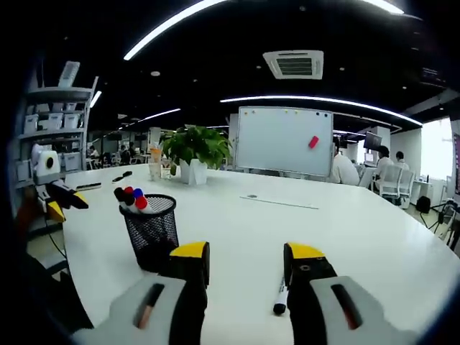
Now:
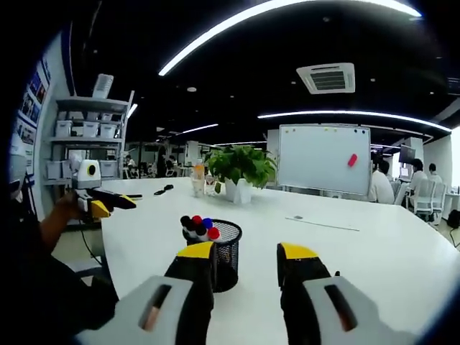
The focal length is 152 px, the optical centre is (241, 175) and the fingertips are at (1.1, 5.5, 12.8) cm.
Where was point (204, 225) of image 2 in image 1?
[133, 195]
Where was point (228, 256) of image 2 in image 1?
[162, 229]
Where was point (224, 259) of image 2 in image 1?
[158, 233]
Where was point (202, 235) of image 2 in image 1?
[130, 205]
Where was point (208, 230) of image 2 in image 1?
[136, 199]
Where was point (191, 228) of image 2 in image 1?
[121, 198]
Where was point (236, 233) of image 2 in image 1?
[170, 204]
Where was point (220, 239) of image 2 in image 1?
[149, 209]
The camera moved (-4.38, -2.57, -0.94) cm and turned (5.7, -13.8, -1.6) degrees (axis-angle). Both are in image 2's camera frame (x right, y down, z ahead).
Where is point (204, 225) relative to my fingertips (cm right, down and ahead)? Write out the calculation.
In image 1: (133, 195)
Lens distortion: too large to triangulate
Depth ≈ 17.4 cm
Right of the camera ≈ -4.4 cm
Down from the camera ≈ 6.1 cm
Offset = (right, down, depth) - fingertips = (-4.4, 6.1, 17.4) - (1.1, 5.5, 12.8) = (-5.5, 0.6, 4.6) cm
Between the fingers? no
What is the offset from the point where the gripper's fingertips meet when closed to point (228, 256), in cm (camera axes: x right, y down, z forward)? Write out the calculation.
In image 1: (162, 229)
Lens distortion: too large to triangulate
Depth ≈ 18.4 cm
Right of the camera ≈ -1.7 cm
Down from the camera ≈ 10.8 cm
Offset = (right, down, depth) - fingertips = (-1.7, 10.8, 18.4) - (1.1, 5.5, 12.8) = (-2.8, 5.3, 5.6) cm
Between the fingers? no
